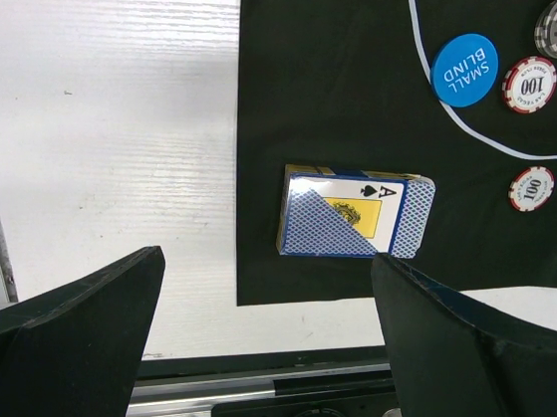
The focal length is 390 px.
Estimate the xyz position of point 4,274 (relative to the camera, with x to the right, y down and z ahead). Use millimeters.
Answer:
(-206, 49, 291)

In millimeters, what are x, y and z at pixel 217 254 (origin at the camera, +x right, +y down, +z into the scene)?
(-48, 36, 309)

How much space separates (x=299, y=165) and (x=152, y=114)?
0.352 ft

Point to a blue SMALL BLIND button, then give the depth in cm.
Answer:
(463, 70), 28.0 cm

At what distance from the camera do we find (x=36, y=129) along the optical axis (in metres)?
0.256

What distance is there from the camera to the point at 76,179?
0.271m

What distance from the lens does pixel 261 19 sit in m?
0.252

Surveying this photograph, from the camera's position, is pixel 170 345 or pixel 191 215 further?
pixel 170 345

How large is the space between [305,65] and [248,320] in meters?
0.212

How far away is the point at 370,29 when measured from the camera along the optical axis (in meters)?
0.265

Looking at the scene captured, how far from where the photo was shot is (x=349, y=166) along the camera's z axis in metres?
0.297

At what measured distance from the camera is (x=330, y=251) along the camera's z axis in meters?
0.299

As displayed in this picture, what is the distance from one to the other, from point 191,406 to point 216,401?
24 millimetres

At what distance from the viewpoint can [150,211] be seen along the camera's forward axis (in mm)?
288

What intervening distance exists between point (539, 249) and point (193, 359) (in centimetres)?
33.1

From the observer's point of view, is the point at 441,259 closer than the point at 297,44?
No

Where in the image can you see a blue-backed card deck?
(355, 211)

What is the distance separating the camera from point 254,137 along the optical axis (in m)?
0.279

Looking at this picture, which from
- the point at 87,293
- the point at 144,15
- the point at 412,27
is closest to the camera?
the point at 87,293
